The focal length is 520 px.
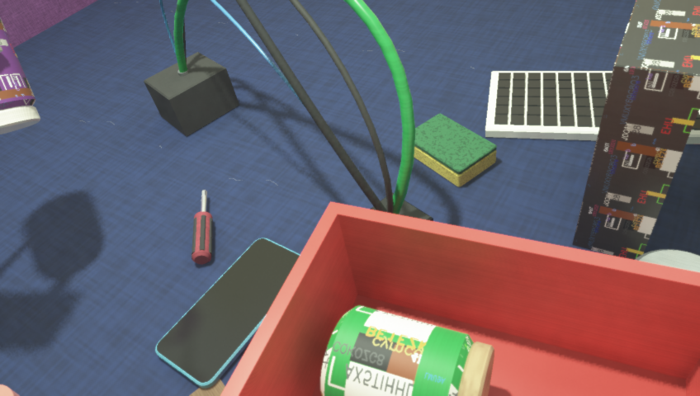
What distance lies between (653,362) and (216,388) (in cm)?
36.2

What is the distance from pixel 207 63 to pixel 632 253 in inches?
23.27

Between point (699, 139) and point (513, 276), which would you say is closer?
point (513, 276)

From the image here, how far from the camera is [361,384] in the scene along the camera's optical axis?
0.365 meters

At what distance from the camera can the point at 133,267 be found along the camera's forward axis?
58.5 centimetres

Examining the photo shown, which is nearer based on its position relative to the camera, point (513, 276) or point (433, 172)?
point (513, 276)

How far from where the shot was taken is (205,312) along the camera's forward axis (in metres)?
0.515

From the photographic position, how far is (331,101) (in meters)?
0.755

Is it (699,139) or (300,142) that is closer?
(699,139)

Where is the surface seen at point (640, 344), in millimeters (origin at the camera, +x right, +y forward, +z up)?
(221, 396, -111)

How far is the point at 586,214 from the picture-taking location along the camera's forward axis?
1.574 ft

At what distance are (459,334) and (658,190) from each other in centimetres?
20.8

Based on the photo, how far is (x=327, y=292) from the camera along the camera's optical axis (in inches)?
17.12

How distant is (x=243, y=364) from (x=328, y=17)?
29.22 inches

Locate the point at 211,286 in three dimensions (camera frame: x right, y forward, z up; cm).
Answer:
(-14.2, 53.6, -9.1)

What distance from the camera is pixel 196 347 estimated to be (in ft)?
1.600

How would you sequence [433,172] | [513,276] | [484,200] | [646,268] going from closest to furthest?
[646,268] → [513,276] → [484,200] → [433,172]

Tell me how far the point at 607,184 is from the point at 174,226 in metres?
0.466

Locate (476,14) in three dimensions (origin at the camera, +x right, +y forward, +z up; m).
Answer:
(0.211, 0.869, 0.306)

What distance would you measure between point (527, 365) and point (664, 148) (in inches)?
7.99

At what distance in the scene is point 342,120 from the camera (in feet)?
2.360

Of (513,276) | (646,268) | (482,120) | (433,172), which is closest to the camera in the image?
(646,268)

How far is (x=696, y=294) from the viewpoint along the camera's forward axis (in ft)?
1.110
